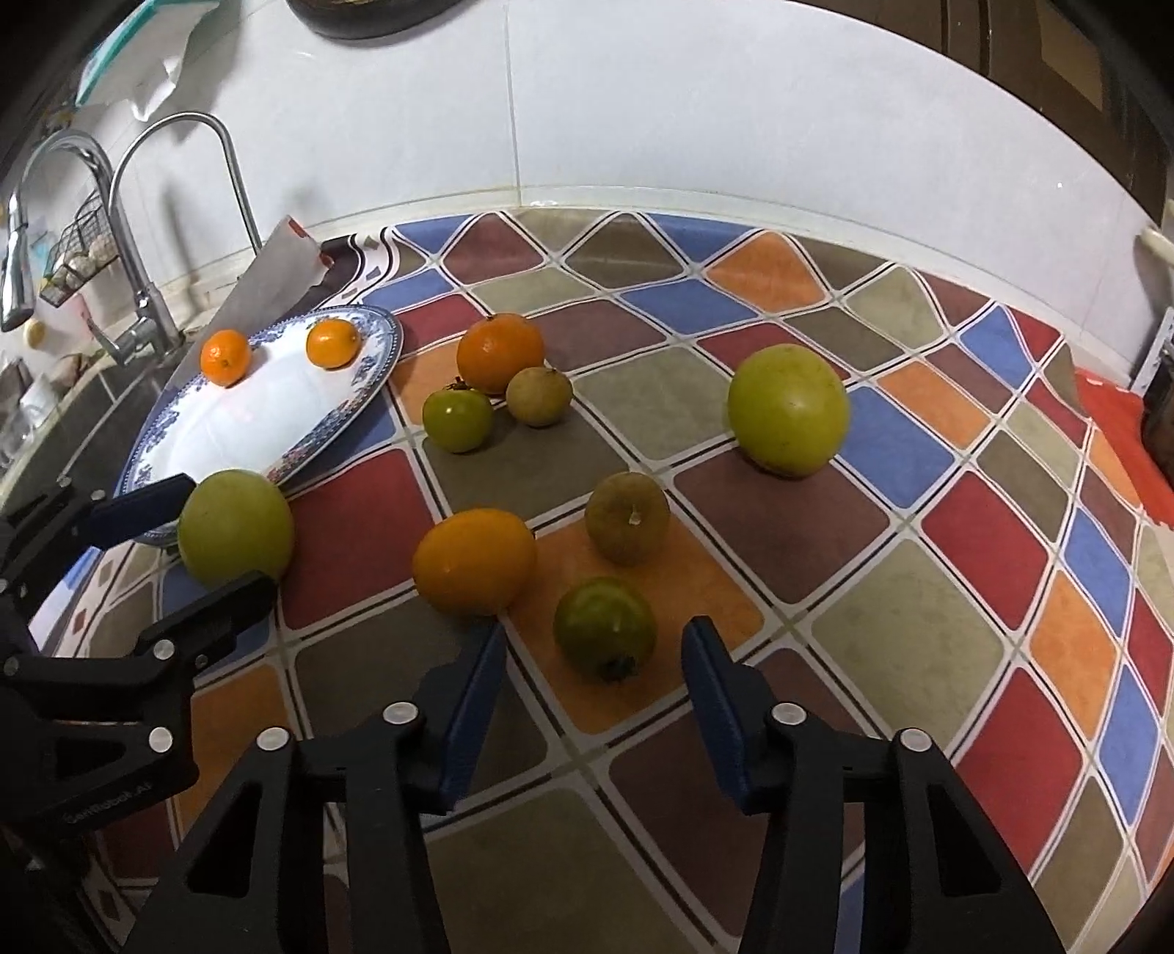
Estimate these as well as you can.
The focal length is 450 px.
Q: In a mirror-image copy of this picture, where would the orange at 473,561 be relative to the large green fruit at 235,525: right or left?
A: left
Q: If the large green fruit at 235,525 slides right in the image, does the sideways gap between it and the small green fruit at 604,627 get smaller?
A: yes
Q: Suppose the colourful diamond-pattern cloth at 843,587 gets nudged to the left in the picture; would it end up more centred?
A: yes
